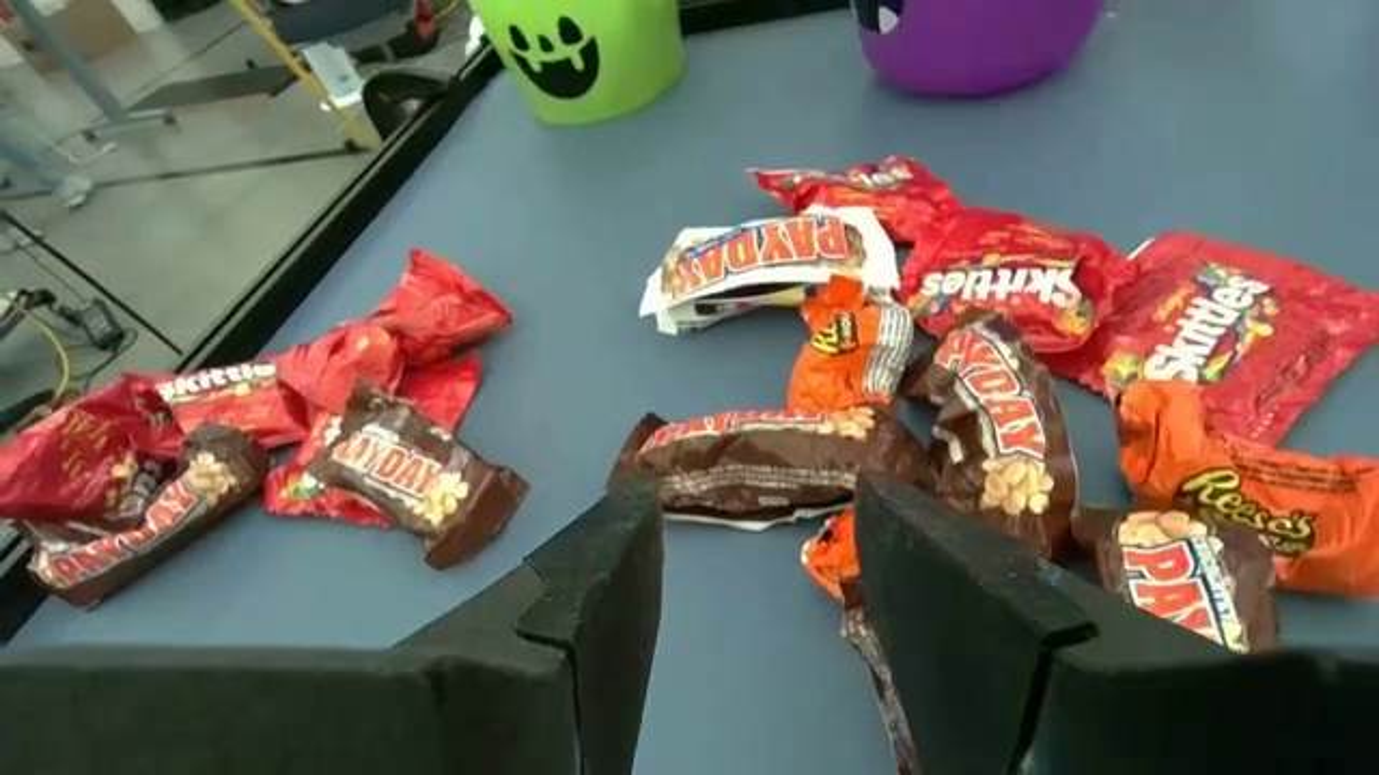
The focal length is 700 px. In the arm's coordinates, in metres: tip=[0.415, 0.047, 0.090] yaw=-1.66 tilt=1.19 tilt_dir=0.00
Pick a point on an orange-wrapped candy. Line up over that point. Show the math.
Orange-wrapped candy: at (1300, 496)
Where the gripper would land: (823, 740)
Gap right in the image ~ 0.122 m
Gap up in the image ~ 0.037 m
Image right, in the arm's axes = (cos(yaw), sin(yaw)) = (cos(-1.66), sin(-1.66)) = (-0.089, -0.996)
Image up, in the arm's axes = (-sin(yaw), cos(yaw)) = (0.996, -0.089)
Move = gap right * image right + gap up * image up = 0.122 * (-0.089, -0.996) + 0.037 * (0.996, -0.089) = (0.026, -0.125) m
New position = tip + move = (0.415, 0.047) + (0.026, -0.125) = (0.441, -0.078) m
Distance to move = sqrt(0.026**2 + (-0.125)**2) = 0.128 m
Lined up to begin with (within 0.02 m)? 0.128 >= 0.02, so no
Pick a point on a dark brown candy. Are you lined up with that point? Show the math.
Dark brown candy: at (395, 459)
Where the gripper would land: (823, 740)
Gap right in the image ~ -0.135 m
Gap up in the image ~ 0.099 m
Image right, in the arm's axes = (cos(yaw), sin(yaw)) = (cos(-1.66), sin(-1.66)) = (-0.089, -0.996)
Image up, in the arm's axes = (-sin(yaw), cos(yaw)) = (0.996, -0.089)
Move = gap right * image right + gap up * image up = -0.135 * (-0.089, -0.996) + 0.099 * (0.996, -0.089) = (0.111, 0.126) m
New position = tip + move = (0.415, 0.047) + (0.111, 0.126) = (0.526, 0.173) m
Distance to move = sqrt(0.111**2 + 0.126**2) = 0.168 m
Lined up (within 0.02 m)? 0.168 >= 0.02, so no
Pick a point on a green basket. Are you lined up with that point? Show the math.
Green basket: at (591, 52)
Where the gripper would land: (823, 740)
Gap right in the image ~ -0.077 m
Gap up in the image ~ 0.371 m
Image right, in the arm's axes = (cos(yaw), sin(yaw)) = (cos(-1.66), sin(-1.66)) = (-0.089, -0.996)
Image up, in the arm's axes = (-sin(yaw), cos(yaw)) = (0.996, -0.089)
Move = gap right * image right + gap up * image up = -0.077 * (-0.089, -0.996) + 0.371 * (0.996, -0.089) = (0.376, 0.044) m
New position = tip + move = (0.415, 0.047) + (0.376, 0.044) = (0.791, 0.091) m
Distance to move = sqrt(0.376**2 + 0.044**2) = 0.379 m
Lined up (within 0.02 m)? 0.379 >= 0.02, so no
